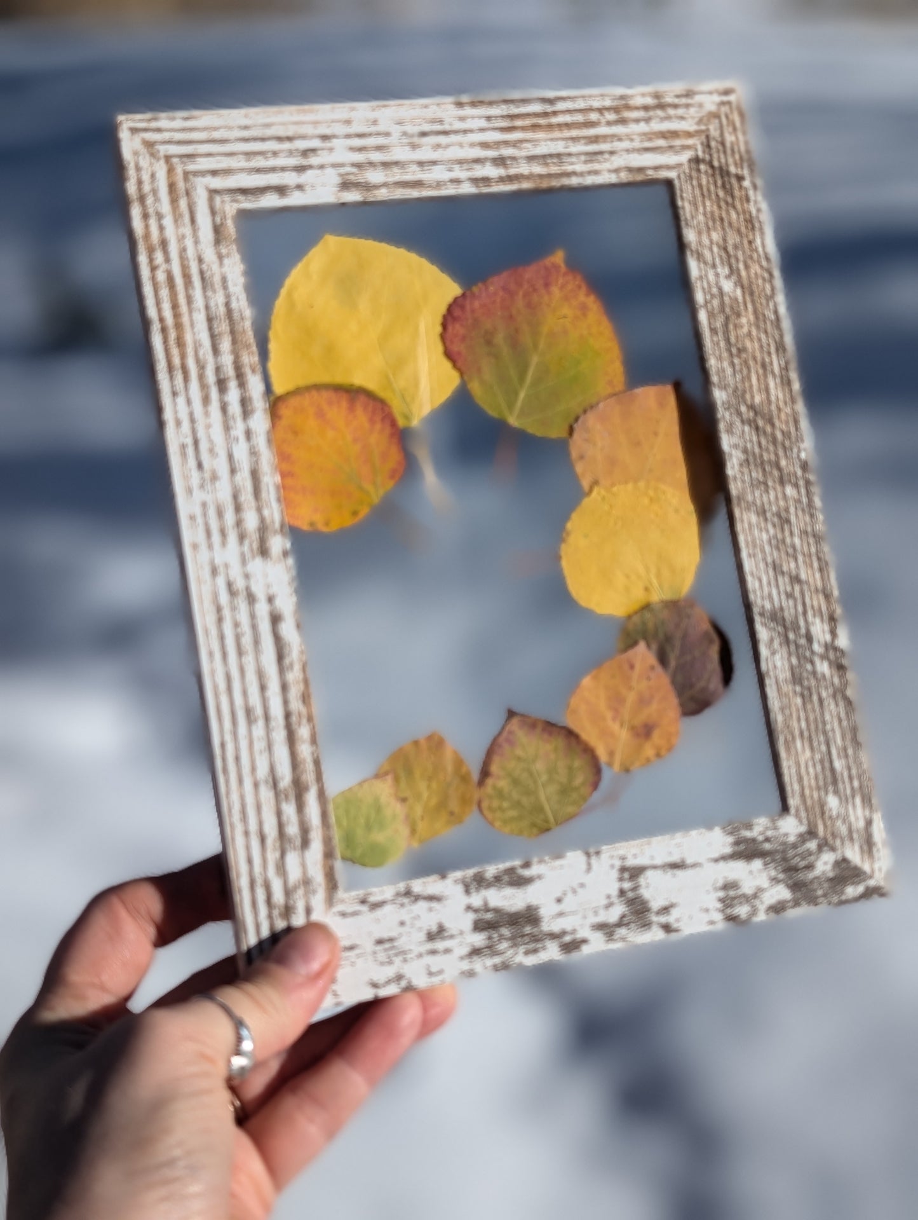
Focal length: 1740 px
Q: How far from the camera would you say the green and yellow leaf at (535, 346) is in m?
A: 0.474 metres
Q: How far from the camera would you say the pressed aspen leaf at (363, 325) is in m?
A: 0.464 metres
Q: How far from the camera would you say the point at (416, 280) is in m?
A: 0.468 metres
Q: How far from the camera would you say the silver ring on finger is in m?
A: 0.447 metres
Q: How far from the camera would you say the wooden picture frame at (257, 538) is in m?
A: 0.447 metres
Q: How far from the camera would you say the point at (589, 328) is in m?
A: 0.477 metres
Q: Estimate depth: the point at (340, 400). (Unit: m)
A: 0.462 metres
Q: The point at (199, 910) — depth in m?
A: 0.541 metres
